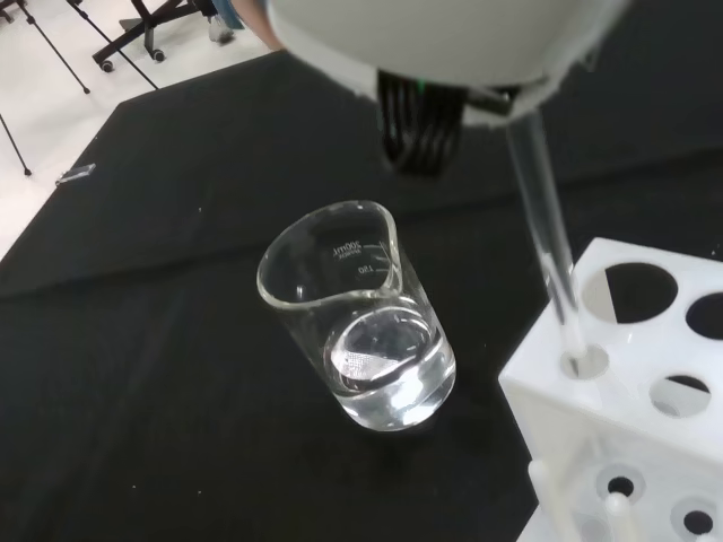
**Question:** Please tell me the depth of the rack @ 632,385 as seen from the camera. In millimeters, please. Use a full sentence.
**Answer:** The rack @ 632,385 sits 215 millimeters from the camera.

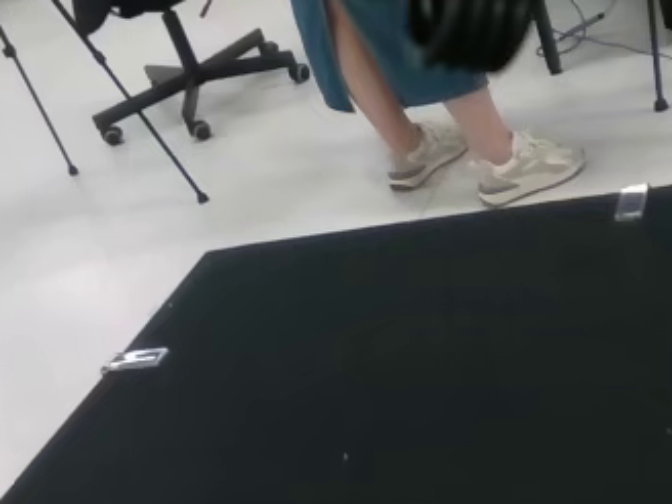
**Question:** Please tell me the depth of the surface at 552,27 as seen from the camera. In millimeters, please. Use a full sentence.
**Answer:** The surface at 552,27 sits 3271 millimeters from the camera.

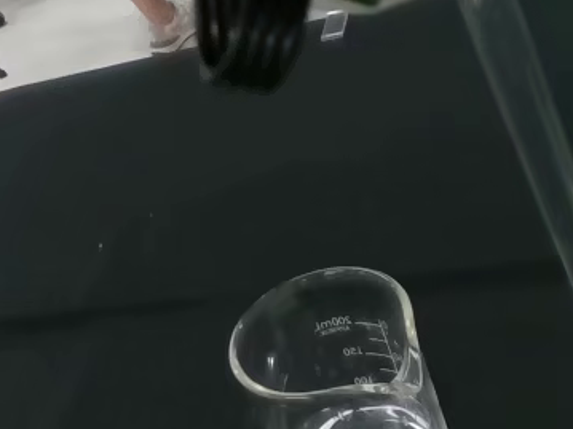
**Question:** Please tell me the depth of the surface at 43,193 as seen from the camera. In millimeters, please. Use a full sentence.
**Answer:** The surface at 43,193 sits 703 millimeters from the camera.

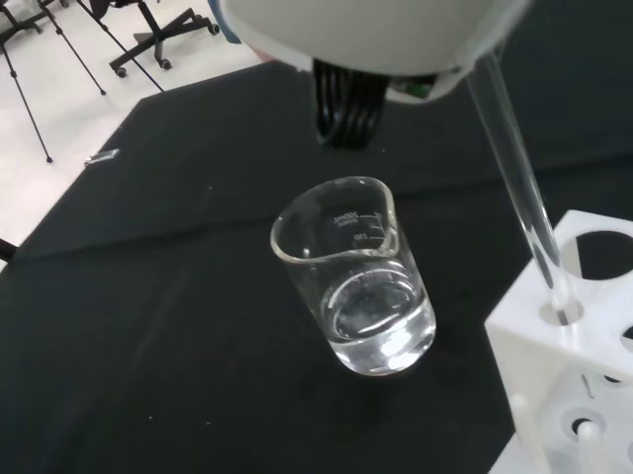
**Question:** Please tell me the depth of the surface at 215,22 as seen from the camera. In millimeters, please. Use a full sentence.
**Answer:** The surface at 215,22 sits 3446 millimeters from the camera.

